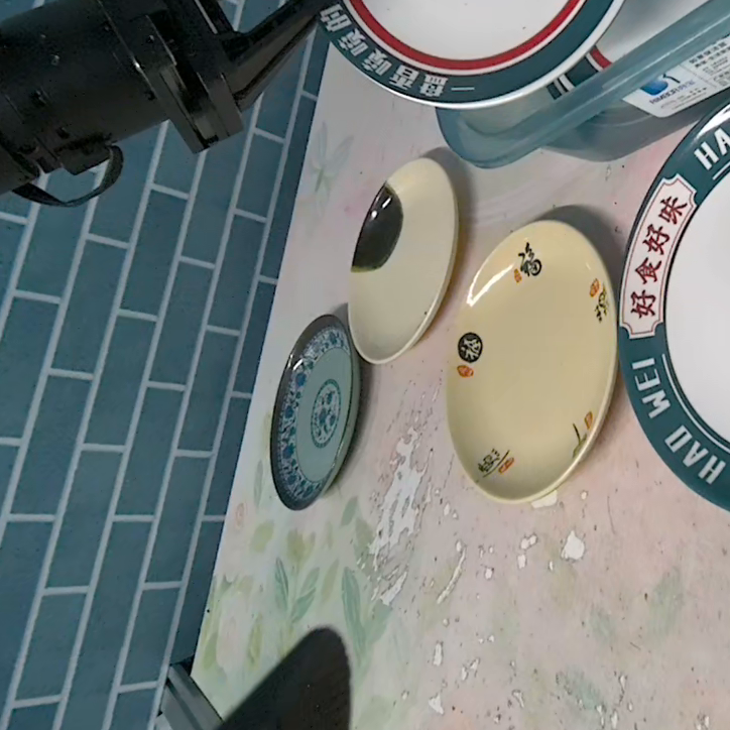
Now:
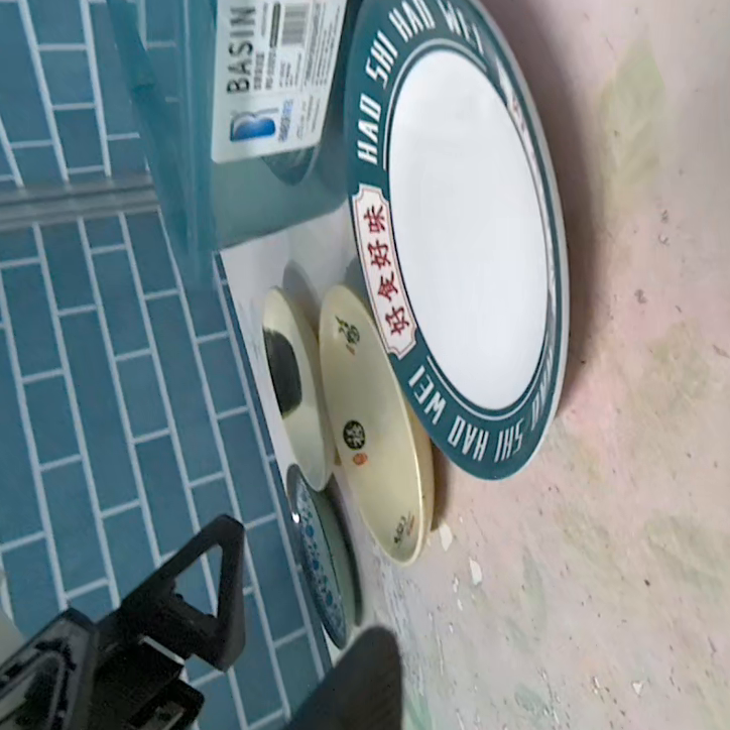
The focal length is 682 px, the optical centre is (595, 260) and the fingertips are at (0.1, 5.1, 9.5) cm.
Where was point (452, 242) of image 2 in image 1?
out of view
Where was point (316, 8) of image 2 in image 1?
out of view
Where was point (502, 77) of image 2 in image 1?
out of view
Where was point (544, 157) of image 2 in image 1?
out of view
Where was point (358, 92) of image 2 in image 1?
out of view
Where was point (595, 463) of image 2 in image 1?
out of view
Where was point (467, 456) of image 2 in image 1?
[689, 469]
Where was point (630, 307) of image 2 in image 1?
out of view
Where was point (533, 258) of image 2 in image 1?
out of view
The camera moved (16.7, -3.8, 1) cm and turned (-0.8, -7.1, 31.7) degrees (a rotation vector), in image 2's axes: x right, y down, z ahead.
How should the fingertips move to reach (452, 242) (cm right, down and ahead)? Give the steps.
Match in image 1: out of view, so can't triangulate
Depth ≈ 29.5 cm
Right of the camera = (x - centre x) * depth / focal length = (452 - 595) * 29.5 / 682 = -6.2 cm
Down from the camera = (y - centre y) * depth / focal length = (242 - 260) * 29.5 / 682 = -0.8 cm
From the fingertips = (right, down, depth) - fingertips = (-6.2, -0.8, 29.5) - (0.1, 5.1, 9.5) = (-6.3, -5.9, 20.0) cm
Between the fingers? no
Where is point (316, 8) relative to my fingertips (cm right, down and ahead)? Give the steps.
Match in image 1: out of view, so can't triangulate
Depth ≈ 27.1 cm
Right of the camera ≈ -11.2 cm
Down from the camera ≈ -9.4 cm
From the fingertips = (right, down, depth) - fingertips = (-11.2, -9.4, 27.1) - (0.1, 5.1, 9.5) = (-11.3, -14.5, 17.6) cm
Between the fingers? no
